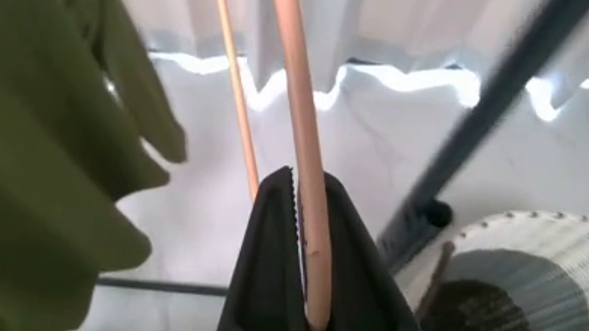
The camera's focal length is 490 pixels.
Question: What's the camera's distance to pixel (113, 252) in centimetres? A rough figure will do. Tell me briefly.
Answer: Looks like 62 centimeters.

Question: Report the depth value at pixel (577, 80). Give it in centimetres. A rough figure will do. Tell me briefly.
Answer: 132 centimeters from the camera.

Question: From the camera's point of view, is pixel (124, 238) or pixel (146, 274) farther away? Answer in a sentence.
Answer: My answer is pixel (146, 274).

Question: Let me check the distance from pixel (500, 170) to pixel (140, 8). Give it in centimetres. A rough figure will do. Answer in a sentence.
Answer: I get 97 centimeters.

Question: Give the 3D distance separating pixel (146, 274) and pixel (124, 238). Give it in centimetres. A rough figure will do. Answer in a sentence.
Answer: I get 48 centimeters.

